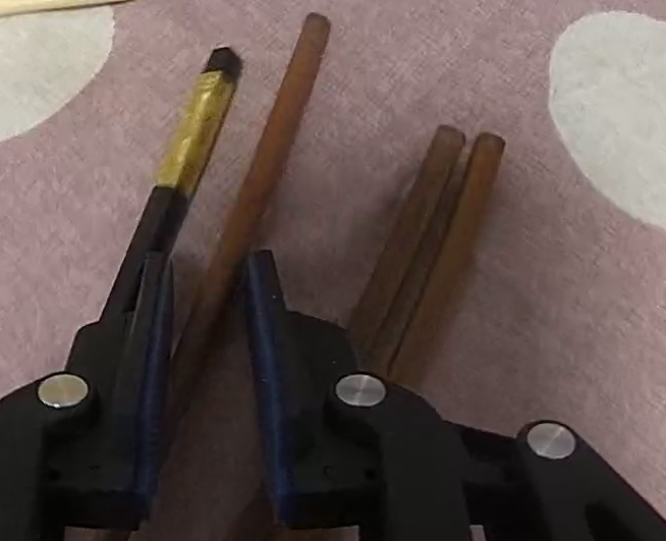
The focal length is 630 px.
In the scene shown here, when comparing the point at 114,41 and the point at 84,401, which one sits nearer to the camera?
the point at 84,401

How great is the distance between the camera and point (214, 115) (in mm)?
141

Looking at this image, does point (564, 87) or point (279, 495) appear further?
point (564, 87)

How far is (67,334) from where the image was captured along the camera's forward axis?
12.6cm

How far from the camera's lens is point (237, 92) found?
5.81 inches

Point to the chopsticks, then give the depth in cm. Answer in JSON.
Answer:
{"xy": [281, 127], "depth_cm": 14.4}

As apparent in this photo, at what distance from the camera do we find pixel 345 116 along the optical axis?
0.147m

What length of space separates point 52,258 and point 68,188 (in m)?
0.018

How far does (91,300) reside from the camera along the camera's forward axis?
0.424 feet

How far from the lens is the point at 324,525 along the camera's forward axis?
7.6 cm

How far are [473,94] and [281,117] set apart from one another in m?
0.049

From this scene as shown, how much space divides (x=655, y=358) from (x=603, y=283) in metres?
0.022

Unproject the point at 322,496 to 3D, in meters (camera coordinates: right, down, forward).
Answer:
(0.000, 0.028, 0.073)

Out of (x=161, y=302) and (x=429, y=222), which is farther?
(x=429, y=222)

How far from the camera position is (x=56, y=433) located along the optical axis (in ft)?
0.237

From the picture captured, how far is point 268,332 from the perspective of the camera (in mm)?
96

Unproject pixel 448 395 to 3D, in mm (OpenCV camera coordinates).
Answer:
(24, 27, 128)

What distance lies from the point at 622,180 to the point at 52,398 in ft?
0.441
